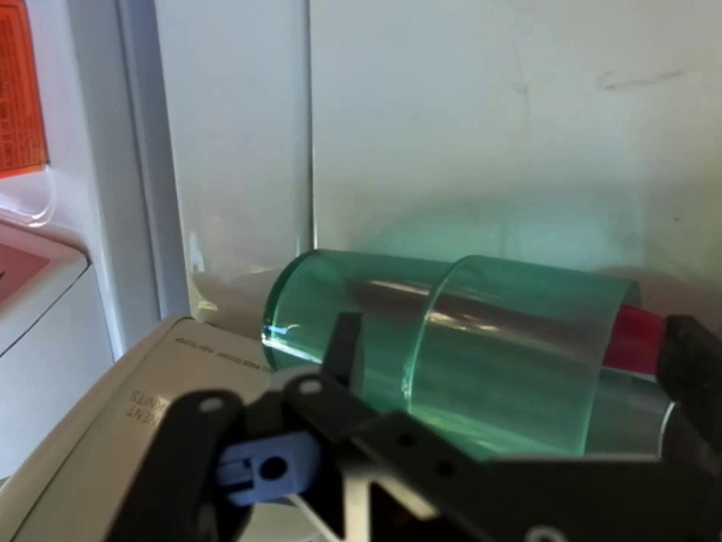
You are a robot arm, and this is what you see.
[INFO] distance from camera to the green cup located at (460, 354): 0.186 m
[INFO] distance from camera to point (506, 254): 0.241 m
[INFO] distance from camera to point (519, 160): 0.223 m
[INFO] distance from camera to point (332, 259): 0.249 m
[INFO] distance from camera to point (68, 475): 0.268 m
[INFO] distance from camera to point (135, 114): 0.371 m
